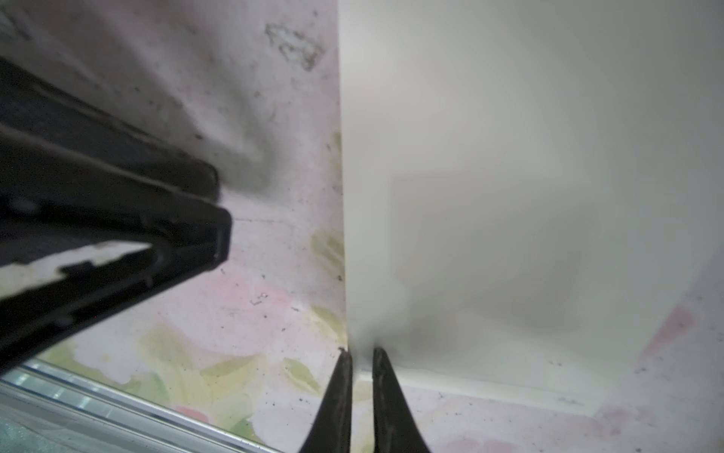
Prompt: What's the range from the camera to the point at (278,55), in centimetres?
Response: About 6.3 centimetres

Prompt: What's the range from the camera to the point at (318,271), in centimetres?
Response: About 9.3 centimetres

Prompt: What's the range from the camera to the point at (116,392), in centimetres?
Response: About 15.2 centimetres

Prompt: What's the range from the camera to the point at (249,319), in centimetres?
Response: About 11.0 centimetres

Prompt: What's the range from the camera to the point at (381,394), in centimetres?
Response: About 7.3 centimetres

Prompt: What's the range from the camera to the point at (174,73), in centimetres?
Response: About 6.8 centimetres

